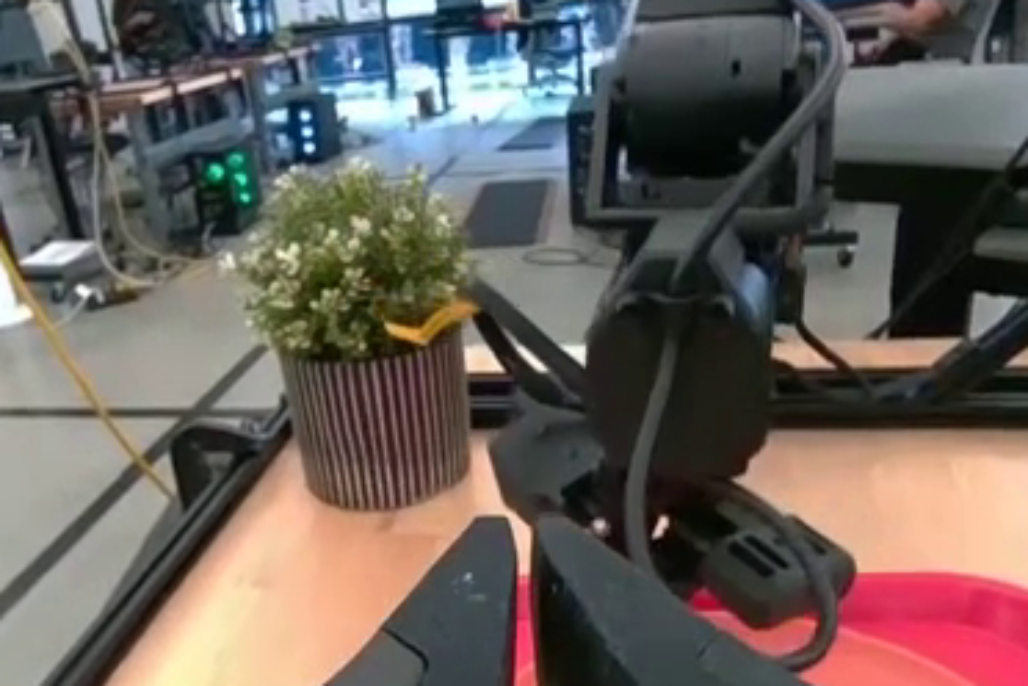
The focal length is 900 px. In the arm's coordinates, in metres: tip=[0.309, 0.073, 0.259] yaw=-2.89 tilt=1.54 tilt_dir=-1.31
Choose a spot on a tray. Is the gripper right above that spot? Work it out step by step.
Tray: at (965, 659)
Spot straight below the gripper: below the image
Error right in the image ~ 0.231 m
Error up in the image ~ 0.283 m
Image right, in the arm's axes = (cos(yaw), sin(yaw)) = (cos(-2.89), sin(-2.89)) = (-0.969, -0.249)
Image up, in the arm's axes = (-sin(yaw), cos(yaw)) = (0.249, -0.969)
Move = error right * image right + error up * image up = 0.231 * (-0.969, -0.249) + 0.283 * (0.249, -0.969) = (-0.153, -0.332) m
Goal = tip + move = (0.309, 0.073) + (-0.153, -0.332) = (0.156, -0.259) m
Distance to move = sqrt((-0.153)**2 + (-0.332)**2) = 0.366 m
Lined up (within 0.02 m)? 0.366 >= 0.02, so no
